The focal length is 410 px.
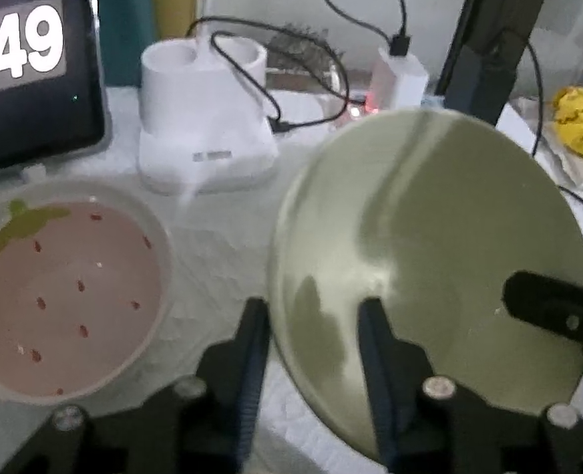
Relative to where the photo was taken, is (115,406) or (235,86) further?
(235,86)

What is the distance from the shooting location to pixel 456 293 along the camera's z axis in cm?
16.9

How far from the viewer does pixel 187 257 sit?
0.24 meters

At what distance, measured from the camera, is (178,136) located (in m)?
0.29

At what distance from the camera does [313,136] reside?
0.33 metres

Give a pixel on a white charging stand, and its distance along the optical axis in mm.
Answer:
(208, 111), 280 mm

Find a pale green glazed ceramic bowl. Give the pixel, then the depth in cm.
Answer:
[425, 273], 17.3 cm

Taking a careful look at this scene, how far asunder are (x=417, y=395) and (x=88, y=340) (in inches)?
7.12

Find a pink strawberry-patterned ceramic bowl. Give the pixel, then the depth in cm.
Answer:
[64, 296], 20.6 cm

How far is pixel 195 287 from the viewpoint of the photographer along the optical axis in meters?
0.23

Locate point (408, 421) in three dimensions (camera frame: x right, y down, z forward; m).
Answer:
(0.023, 0.037, 0.074)

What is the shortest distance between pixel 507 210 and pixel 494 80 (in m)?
0.19

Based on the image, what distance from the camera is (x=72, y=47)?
9.41 inches

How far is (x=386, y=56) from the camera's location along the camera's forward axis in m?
0.28

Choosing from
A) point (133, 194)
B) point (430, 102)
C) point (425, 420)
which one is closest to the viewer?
point (425, 420)

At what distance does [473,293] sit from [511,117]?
0.904 ft

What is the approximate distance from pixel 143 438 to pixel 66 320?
0.540 feet

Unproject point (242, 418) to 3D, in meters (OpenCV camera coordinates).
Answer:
(-0.011, 0.039, 0.080)

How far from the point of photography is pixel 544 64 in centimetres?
175.6

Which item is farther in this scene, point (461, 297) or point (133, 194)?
point (133, 194)
